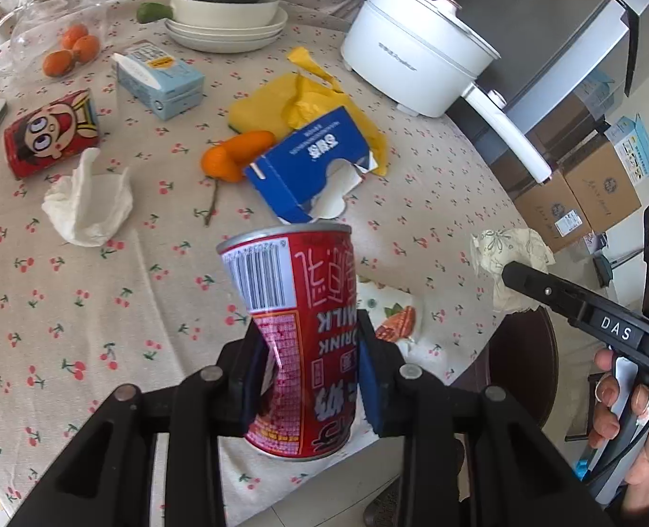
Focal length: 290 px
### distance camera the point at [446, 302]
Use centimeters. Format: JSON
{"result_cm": 25.4}

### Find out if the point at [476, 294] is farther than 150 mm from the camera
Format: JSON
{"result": true}

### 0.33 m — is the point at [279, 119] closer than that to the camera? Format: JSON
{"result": true}

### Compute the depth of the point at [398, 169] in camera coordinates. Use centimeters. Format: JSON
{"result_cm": 31.4}

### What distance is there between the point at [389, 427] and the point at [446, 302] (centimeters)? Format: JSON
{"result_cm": 20.9}

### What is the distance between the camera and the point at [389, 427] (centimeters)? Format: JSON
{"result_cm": 6.8}

